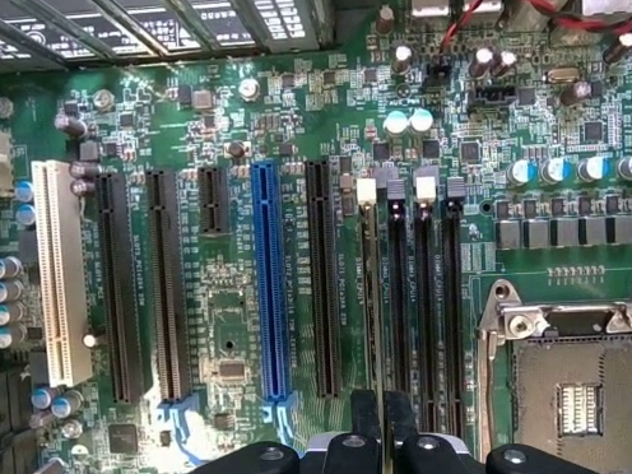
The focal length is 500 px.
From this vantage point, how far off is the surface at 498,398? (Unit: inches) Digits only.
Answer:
7.4
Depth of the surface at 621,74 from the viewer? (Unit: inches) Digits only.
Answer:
7.3
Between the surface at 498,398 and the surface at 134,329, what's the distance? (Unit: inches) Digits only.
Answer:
5.8
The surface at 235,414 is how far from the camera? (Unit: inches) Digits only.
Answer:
7.9
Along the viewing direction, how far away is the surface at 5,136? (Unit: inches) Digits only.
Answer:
8.2
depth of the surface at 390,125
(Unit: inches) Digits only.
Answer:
7.4
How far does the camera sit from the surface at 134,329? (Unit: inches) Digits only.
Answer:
8.0
